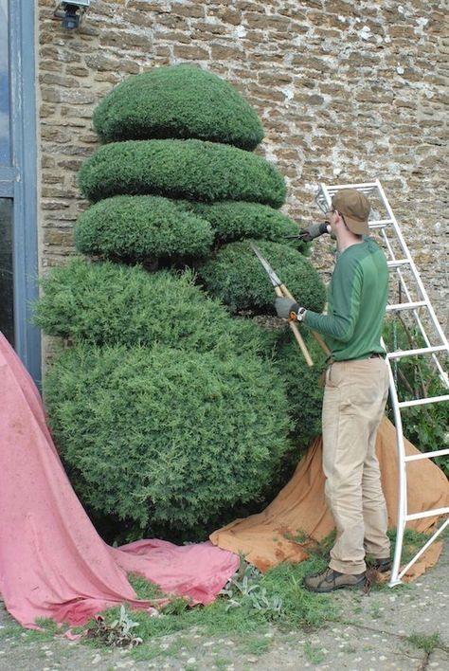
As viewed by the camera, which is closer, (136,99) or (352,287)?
(352,287)

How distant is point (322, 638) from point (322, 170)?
4.52 meters

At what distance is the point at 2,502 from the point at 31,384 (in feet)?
2.41

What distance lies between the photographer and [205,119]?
4.63m

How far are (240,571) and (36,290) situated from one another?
2648mm

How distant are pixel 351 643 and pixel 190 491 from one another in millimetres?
1067

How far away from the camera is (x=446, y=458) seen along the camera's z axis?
5367 millimetres

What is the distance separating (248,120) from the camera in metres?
4.89

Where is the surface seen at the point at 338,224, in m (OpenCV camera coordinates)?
(0.59, -0.58, 3.85)

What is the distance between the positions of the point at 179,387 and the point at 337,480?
0.93 meters

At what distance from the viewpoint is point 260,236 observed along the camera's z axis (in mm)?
4707

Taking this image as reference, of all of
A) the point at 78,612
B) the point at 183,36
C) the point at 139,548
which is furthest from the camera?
the point at 183,36

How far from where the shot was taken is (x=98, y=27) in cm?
564

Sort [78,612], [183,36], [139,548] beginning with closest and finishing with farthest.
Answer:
1. [78,612]
2. [139,548]
3. [183,36]

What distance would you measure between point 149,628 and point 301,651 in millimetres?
682

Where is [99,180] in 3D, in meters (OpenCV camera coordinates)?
(-0.79, -0.98, 4.71)

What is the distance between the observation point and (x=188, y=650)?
10.3 feet

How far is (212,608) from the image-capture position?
11.5ft

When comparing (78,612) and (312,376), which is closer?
(78,612)

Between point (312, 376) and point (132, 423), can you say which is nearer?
point (132, 423)

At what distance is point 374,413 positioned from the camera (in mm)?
3809

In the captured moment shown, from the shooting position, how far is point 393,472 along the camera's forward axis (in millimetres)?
4422

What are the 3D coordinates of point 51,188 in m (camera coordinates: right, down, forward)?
(-1.27, -1.08, 5.44)
